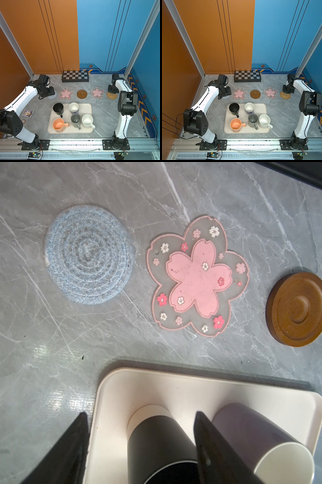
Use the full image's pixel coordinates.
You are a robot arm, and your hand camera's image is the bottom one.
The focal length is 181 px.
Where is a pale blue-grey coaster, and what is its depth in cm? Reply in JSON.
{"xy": [89, 254], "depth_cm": 21.8}
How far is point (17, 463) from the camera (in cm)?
23.3
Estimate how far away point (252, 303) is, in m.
0.274
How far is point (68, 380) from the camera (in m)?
0.234
